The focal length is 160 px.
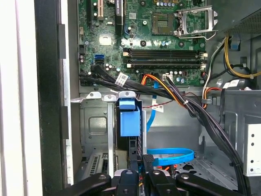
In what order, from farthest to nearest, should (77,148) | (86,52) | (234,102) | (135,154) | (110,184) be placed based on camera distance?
1. (86,52)
2. (77,148)
3. (234,102)
4. (135,154)
5. (110,184)

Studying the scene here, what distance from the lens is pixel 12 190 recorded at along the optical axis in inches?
12.44

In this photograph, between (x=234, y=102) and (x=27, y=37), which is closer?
(x=234, y=102)

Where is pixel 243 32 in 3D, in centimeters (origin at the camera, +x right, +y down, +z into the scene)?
(20.7, -12.1, 29.0)

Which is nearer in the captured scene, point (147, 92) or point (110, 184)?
point (110, 184)

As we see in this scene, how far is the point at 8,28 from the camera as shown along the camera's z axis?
0.991 ft

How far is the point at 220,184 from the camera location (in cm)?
23.0

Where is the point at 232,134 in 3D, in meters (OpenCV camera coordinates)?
(0.160, 0.053, 0.249)

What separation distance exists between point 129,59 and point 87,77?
0.086 metres

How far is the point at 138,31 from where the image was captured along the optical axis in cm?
30.5

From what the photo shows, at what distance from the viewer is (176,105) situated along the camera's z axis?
337 mm

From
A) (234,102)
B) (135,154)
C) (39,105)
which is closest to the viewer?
(39,105)

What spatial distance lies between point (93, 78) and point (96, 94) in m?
0.096

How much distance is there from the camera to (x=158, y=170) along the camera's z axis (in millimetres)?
118

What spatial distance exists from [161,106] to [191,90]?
0.308 ft

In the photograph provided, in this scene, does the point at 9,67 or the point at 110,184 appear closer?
the point at 110,184

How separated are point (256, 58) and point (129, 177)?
369 mm

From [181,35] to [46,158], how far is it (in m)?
0.297

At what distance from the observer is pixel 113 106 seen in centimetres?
17.2

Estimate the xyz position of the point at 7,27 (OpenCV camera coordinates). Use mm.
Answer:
(-230, -136, 302)

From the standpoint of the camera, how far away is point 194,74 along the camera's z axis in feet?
1.046

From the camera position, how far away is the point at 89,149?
0.319 m

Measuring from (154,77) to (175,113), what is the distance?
10.8 cm
